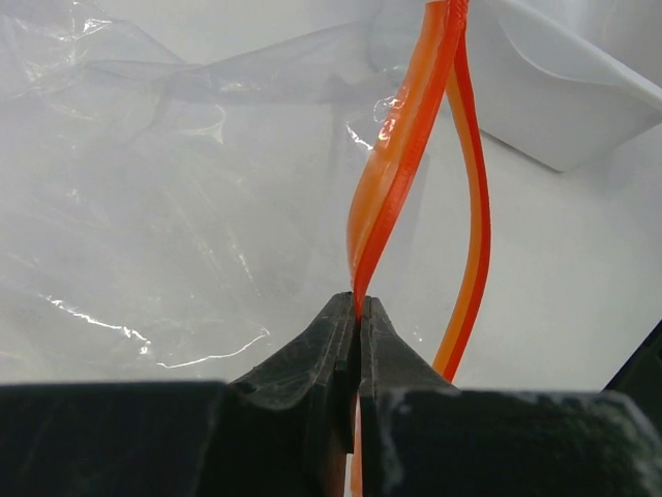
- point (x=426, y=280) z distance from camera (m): 0.375
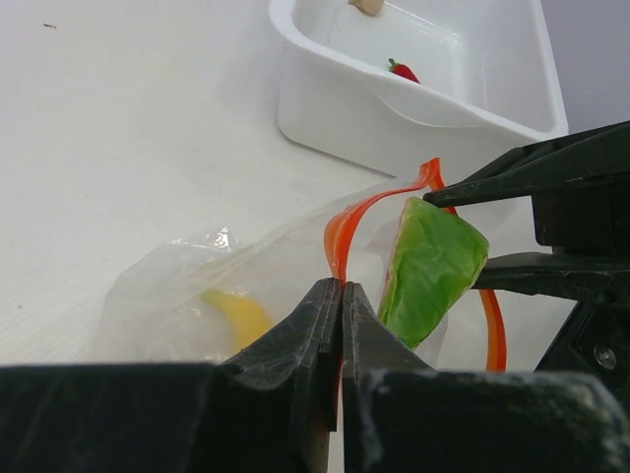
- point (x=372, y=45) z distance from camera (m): 0.637
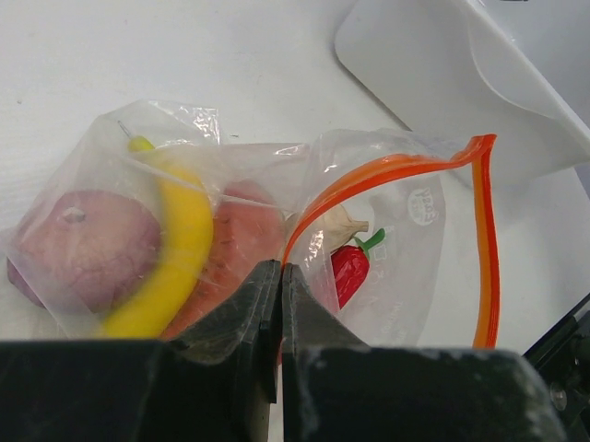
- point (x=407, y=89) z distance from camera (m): 0.404
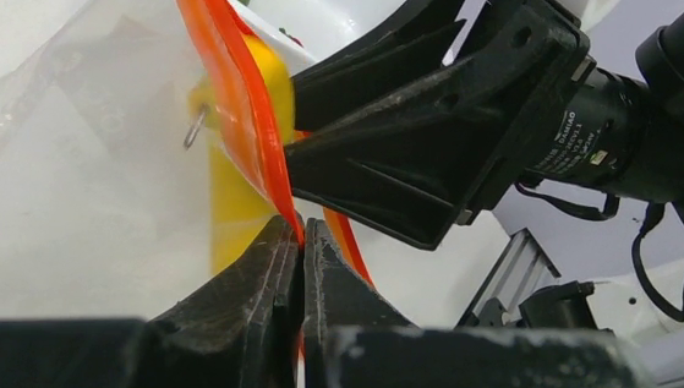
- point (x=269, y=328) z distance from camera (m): 0.081
